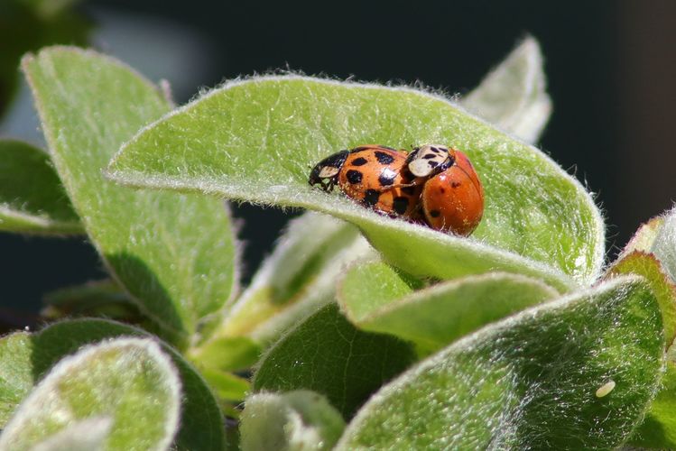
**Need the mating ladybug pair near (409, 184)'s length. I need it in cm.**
About 1.0 cm.

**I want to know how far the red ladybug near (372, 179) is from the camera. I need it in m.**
About 0.093 m.

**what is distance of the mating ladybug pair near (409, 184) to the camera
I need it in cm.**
About 9.3 cm.

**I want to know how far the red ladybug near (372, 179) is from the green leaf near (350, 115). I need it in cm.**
About 1.1 cm.

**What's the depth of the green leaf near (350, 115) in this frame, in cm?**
About 8.2 cm.

